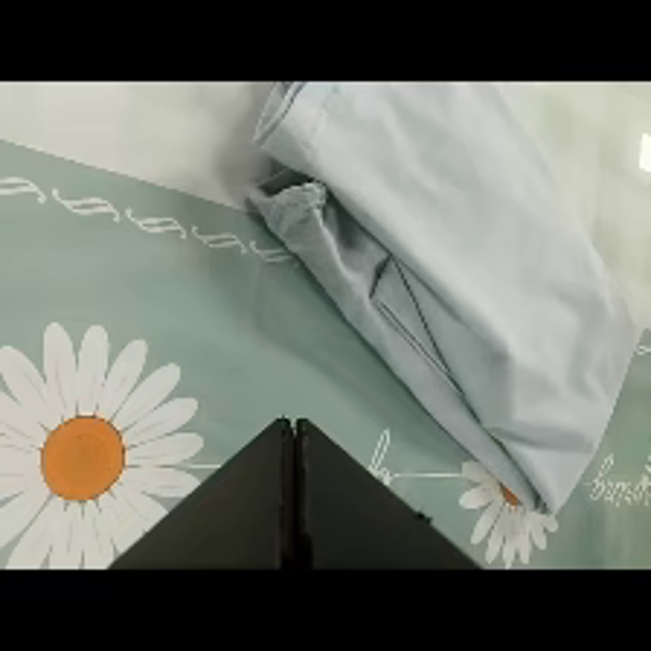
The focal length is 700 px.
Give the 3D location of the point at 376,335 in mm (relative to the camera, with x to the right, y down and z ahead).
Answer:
(43, -1, 410)

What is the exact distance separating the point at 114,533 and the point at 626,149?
1.666ft

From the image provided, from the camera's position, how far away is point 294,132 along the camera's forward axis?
33.8 centimetres

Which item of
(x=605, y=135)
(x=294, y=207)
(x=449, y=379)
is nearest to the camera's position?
(x=294, y=207)

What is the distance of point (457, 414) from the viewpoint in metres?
0.451

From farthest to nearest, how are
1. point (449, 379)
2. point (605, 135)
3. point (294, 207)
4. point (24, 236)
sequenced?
point (605, 135) > point (449, 379) > point (294, 207) > point (24, 236)

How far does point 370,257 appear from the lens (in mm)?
404

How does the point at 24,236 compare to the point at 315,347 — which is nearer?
the point at 24,236

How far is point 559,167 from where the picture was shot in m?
0.527

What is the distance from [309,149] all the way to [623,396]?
0.373m

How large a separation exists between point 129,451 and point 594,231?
1.346 ft

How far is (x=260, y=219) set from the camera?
370mm

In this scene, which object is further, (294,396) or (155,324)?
(294,396)

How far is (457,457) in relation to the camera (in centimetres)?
45.5

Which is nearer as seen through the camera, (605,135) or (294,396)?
(294,396)

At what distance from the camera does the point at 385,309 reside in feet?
1.359

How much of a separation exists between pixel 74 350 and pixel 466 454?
0.876 ft

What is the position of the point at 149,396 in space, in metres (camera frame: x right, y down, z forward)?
(-0.073, 0.028, 0.330)

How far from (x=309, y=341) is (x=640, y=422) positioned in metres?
0.353

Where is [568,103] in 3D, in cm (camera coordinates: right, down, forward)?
(20.3, -18.0, 53.6)

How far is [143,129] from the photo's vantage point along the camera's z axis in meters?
0.332

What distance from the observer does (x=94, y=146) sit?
318 millimetres

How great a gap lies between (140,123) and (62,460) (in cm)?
16.0
